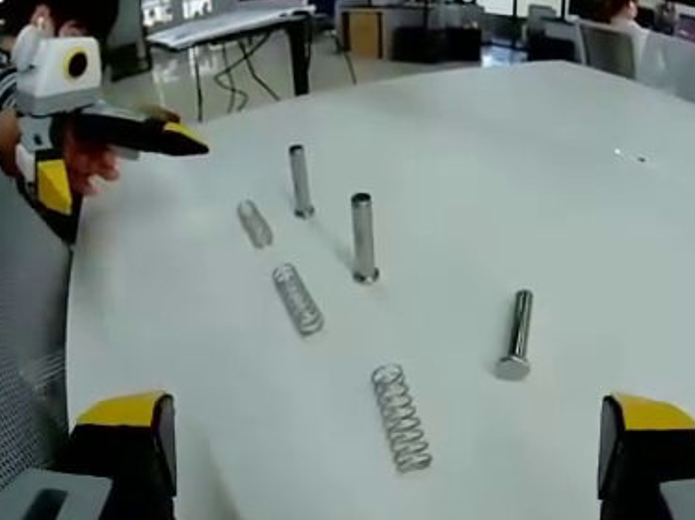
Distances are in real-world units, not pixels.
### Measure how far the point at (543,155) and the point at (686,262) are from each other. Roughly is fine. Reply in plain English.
Straight-line distance, the point at (543,155) to the point at (686,262): 22 cm.

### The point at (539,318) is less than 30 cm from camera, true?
Yes.

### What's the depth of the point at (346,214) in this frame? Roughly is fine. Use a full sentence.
As far as I can tell, the point at (346,214) is 32 cm from the camera.

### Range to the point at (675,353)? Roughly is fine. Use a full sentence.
The image puts the point at (675,353) at a depth of 17 cm.

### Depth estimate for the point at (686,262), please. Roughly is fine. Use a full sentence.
From the lens, the point at (686,262) is about 23 cm away.

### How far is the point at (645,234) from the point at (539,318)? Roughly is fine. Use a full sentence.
Going straight from the point at (645,234) to the point at (539,318) covers 16 cm.

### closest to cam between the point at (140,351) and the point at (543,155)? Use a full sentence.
Out of the point at (140,351) and the point at (543,155), closest to the camera is the point at (140,351).

